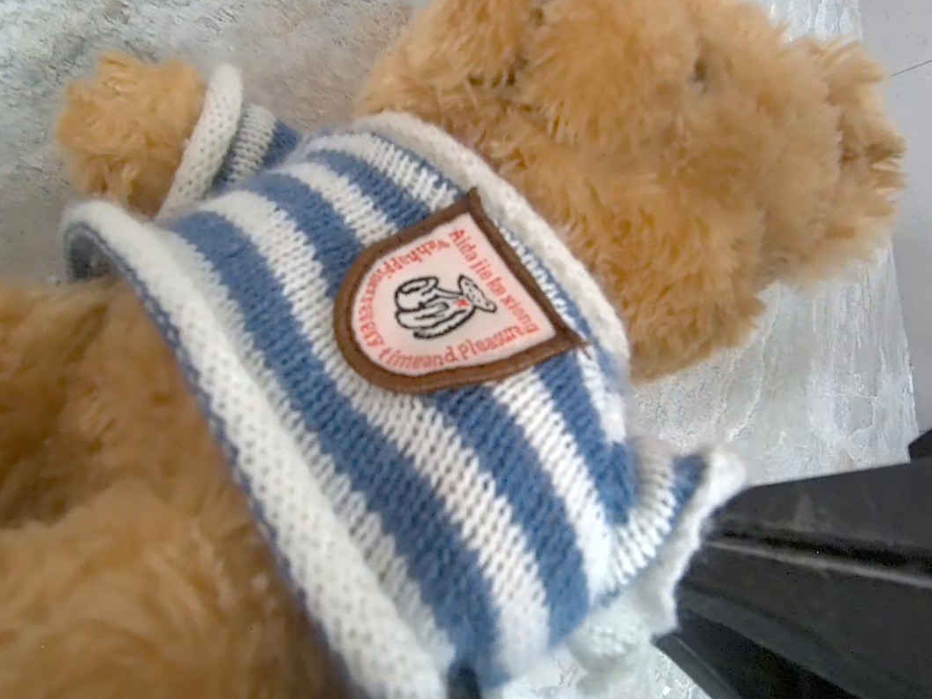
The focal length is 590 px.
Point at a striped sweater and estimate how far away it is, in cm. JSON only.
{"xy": [479, 529], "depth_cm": 8.1}
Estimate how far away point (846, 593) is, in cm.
8.8
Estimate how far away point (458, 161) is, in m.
0.112
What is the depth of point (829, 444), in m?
0.430
